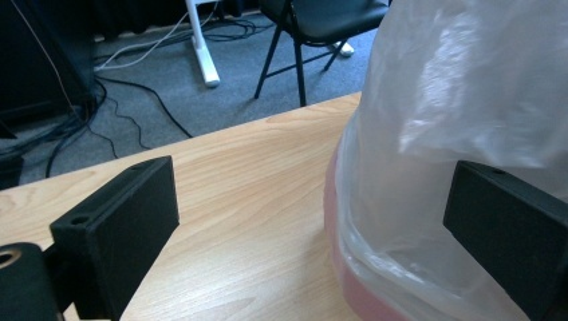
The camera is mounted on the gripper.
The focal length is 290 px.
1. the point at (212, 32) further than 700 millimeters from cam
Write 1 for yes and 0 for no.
1
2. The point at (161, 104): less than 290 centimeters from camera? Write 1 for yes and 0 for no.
1
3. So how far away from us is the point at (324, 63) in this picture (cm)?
153.3 centimeters
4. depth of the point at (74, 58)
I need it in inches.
45.9 inches
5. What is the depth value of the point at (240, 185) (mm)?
298 millimeters
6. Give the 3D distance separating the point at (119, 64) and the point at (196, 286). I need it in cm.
168.3 centimeters
